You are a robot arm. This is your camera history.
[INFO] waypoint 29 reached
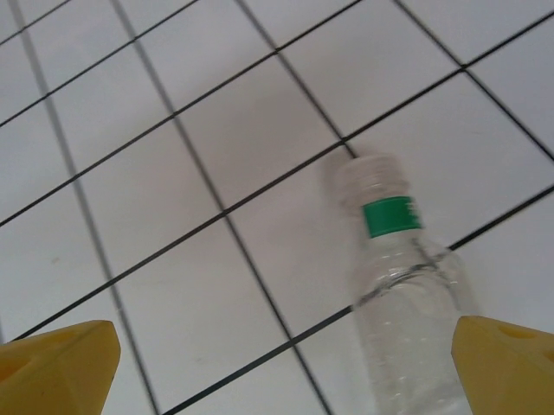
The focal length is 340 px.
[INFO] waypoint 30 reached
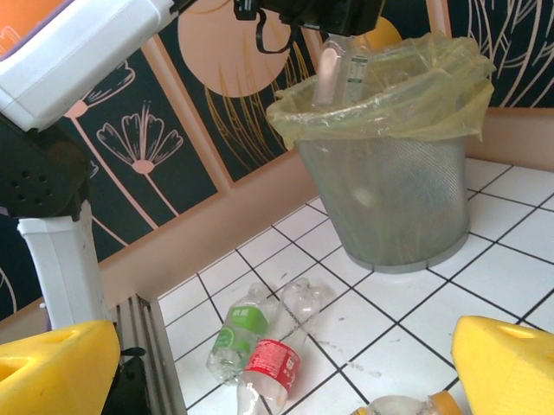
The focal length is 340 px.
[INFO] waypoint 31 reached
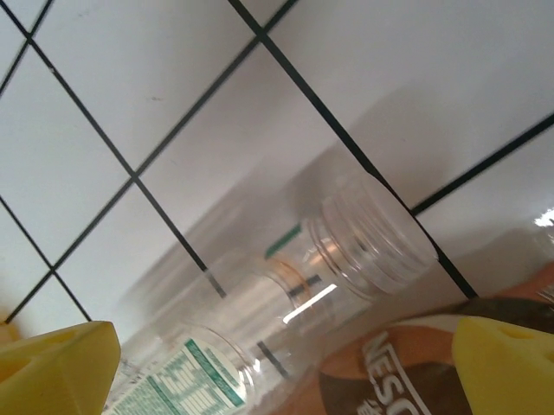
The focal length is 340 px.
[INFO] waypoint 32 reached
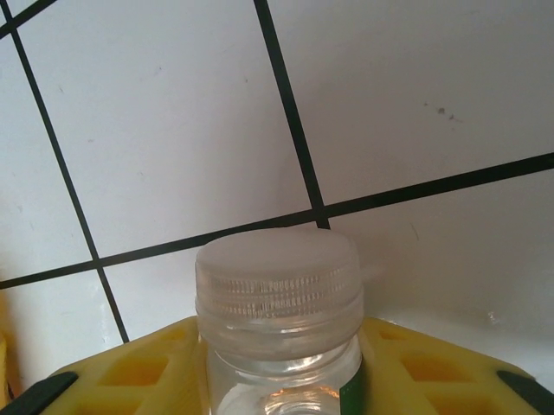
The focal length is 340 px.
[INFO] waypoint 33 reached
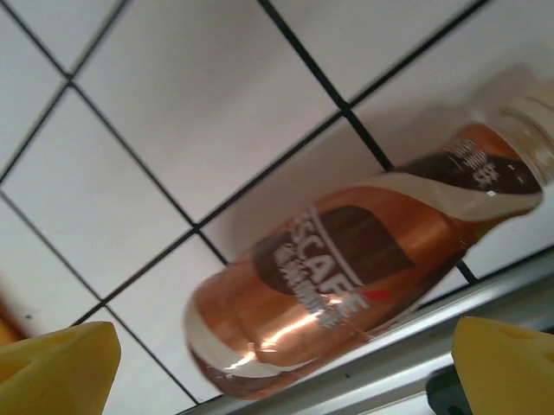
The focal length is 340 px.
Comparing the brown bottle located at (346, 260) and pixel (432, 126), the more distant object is pixel (432, 126).
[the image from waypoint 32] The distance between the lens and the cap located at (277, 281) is 71 mm.
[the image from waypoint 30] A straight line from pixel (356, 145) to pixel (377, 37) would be 478 mm long.
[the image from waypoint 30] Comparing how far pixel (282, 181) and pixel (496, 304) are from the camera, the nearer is pixel (496, 304).
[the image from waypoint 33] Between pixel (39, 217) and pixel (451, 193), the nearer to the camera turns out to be pixel (451, 193).
